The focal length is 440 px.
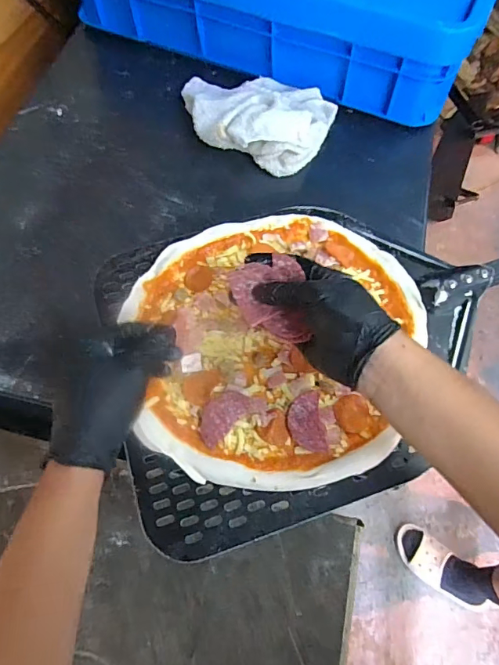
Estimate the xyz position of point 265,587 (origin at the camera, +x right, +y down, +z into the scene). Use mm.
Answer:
(18, 292, 509)

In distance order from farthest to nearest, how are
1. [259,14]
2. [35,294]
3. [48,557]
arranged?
[259,14], [35,294], [48,557]

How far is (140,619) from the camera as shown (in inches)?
19.58

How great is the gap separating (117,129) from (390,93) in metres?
0.39

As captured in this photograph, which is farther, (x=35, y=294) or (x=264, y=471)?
(x=35, y=294)

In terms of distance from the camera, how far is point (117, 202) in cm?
58.4

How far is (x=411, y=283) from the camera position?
0.51 metres

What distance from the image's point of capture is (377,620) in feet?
4.21

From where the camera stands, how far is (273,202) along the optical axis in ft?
1.94

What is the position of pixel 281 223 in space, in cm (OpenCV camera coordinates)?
(4.0, -13.6, 55.5)

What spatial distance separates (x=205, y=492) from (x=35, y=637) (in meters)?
0.17

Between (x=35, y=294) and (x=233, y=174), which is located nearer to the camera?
(x=35, y=294)

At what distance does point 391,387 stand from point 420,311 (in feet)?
0.60

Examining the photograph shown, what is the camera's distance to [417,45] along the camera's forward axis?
538mm

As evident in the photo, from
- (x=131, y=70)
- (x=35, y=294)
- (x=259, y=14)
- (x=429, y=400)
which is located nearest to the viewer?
(x=429, y=400)

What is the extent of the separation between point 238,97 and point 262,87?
4.2 cm

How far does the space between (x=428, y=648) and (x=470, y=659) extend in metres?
0.12

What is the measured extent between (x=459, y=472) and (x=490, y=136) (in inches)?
78.02

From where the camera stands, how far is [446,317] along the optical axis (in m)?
0.50

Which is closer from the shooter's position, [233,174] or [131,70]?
[233,174]

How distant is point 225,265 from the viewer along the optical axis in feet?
1.74

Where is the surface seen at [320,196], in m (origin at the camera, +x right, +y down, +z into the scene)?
(0.097, -0.184, 0.601)

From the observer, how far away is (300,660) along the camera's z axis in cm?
48.2
